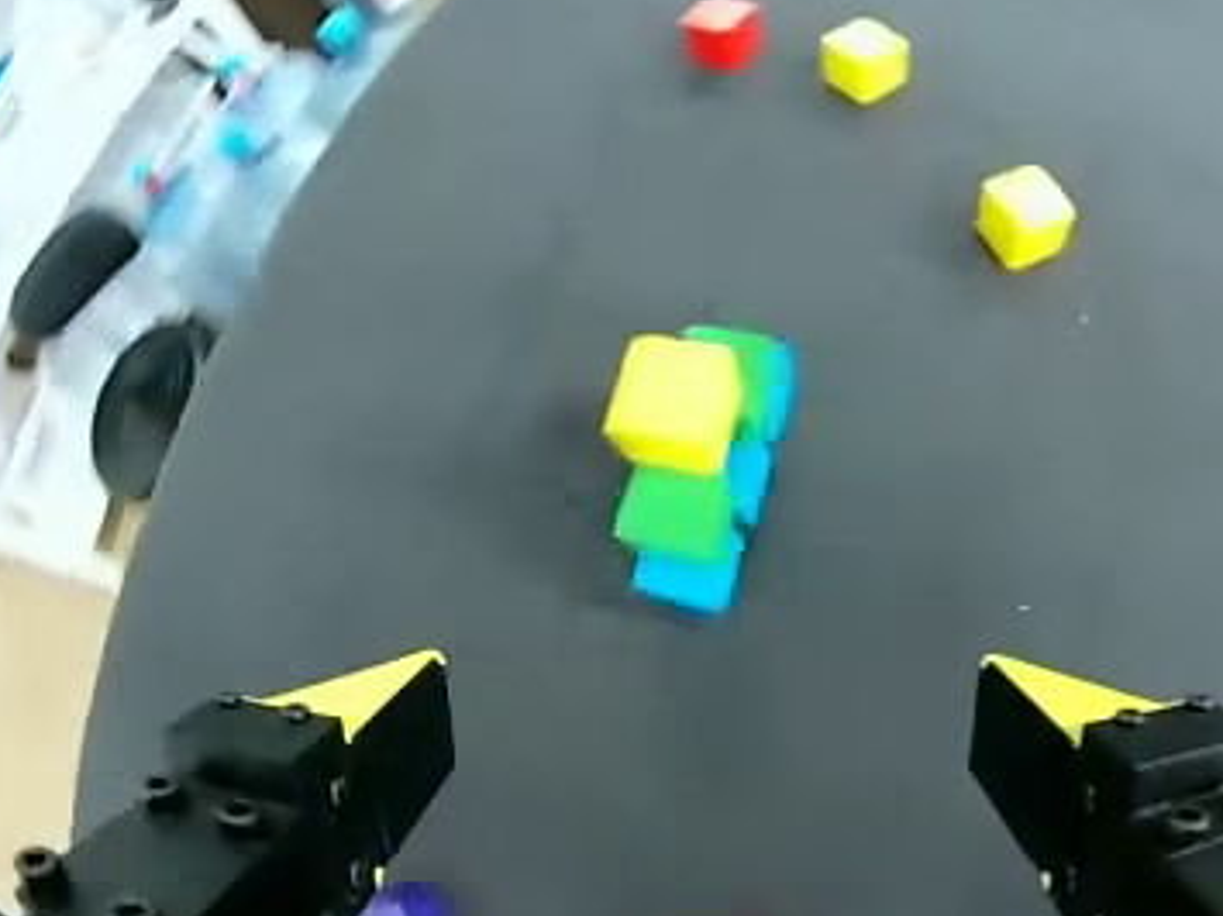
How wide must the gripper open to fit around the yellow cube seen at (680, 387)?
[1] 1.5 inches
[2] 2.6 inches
1
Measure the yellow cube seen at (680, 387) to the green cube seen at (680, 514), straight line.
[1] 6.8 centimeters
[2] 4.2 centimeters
2
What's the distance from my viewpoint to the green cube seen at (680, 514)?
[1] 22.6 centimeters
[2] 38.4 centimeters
1
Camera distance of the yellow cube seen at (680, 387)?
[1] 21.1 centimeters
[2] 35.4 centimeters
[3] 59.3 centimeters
1
